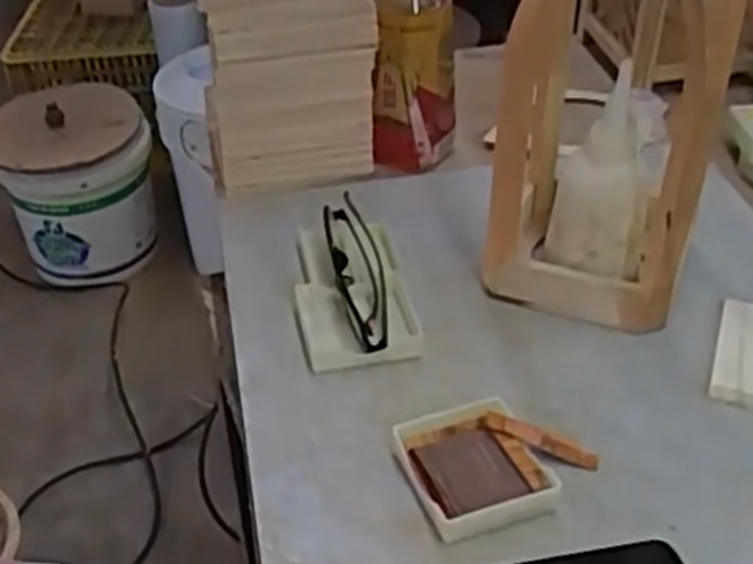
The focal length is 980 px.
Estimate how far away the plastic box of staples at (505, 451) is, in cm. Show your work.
Edges: (423, 508), (549, 468)
True span ≈ 7.5 cm
Span in pixels = √((549 − 423)² + (508 − 468)²) = 132 px
Distance from the camera = focal length × true span ÷ span in pixels = 980 × 7.5 ÷ 132 = 55.7 cm
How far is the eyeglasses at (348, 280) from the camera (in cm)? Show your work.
Edges: (343, 193), (379, 351)
True span ≈ 11.4 cm
Span in pixels = √((379 − 343)² + (351 − 193)²) = 162 px
Distance from the camera = focal length × true span ÷ span in pixels = 980 × 11.4 ÷ 162 = 69.0 cm
